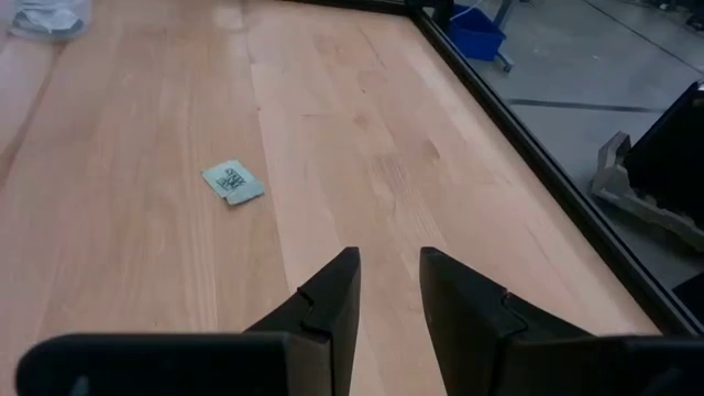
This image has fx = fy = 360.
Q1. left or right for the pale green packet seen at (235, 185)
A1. Left

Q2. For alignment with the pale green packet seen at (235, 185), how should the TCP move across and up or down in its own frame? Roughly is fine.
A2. Left: 11 centimeters and down: 4 centimeters

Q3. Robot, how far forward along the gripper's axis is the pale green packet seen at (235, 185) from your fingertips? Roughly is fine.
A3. 18 centimeters

